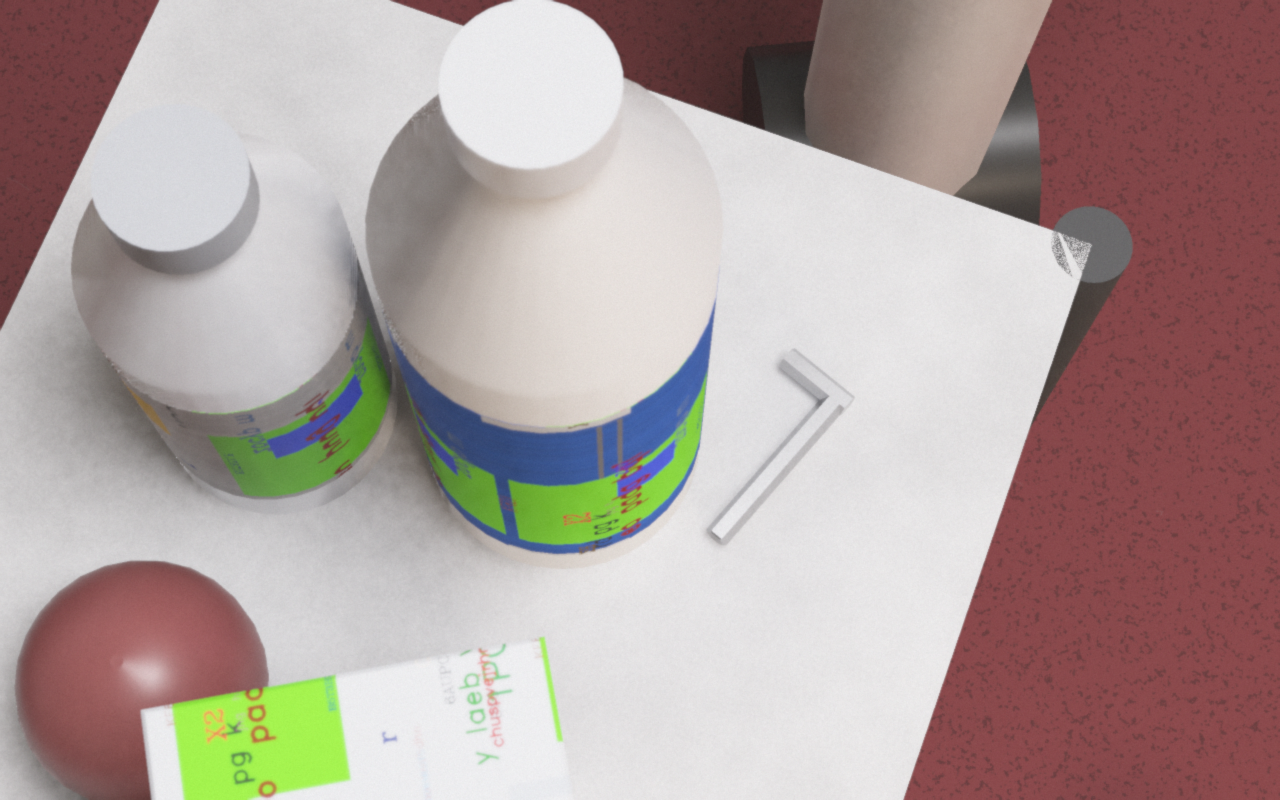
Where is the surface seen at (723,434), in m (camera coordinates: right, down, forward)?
(0.021, 0.009, 0.577)

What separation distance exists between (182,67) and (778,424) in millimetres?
182

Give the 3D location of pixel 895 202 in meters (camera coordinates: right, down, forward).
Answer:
(0.066, -0.051, 0.595)

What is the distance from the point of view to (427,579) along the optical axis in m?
0.566

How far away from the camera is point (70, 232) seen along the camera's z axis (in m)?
0.591

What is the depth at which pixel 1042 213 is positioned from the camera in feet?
3.643

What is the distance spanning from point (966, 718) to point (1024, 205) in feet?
0.788

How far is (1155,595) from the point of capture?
3.466ft

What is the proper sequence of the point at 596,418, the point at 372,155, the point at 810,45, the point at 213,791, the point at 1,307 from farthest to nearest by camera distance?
the point at 1,307 > the point at 810,45 > the point at 372,155 > the point at 596,418 > the point at 213,791

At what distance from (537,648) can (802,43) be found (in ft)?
2.045

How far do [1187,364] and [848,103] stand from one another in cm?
30.5

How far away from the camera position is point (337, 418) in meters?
0.522

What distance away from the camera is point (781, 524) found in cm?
57.0

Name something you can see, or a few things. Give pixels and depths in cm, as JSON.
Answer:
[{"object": "hex key", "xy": [788, 448], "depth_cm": 57.0}]

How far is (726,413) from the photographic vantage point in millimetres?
578

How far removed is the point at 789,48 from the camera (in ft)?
3.184

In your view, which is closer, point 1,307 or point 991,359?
point 991,359

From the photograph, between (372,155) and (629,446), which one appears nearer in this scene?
(629,446)
